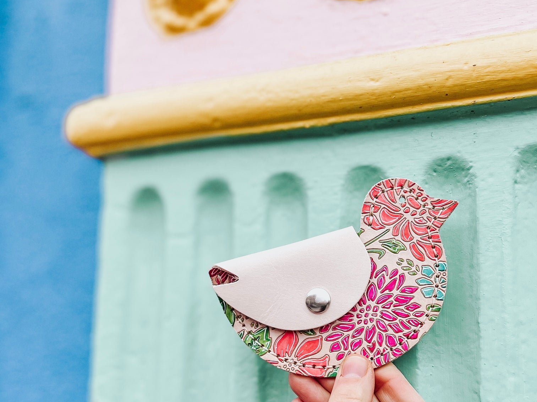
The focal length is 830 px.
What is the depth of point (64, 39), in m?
0.62
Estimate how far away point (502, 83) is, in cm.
44.5
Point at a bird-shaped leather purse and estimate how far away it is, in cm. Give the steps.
Pixel: (344, 286)
Edge pixels: (239, 335), (455, 206)
Apparent span = √((455 − 239)² + (335 − 206)²) = 252 px
Physical span ≈ 13.3 cm
Depth = focal length × physical span ÷ apparent span = 830 × 13.3 ÷ 252 = 43.8 cm
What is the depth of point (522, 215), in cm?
44.9
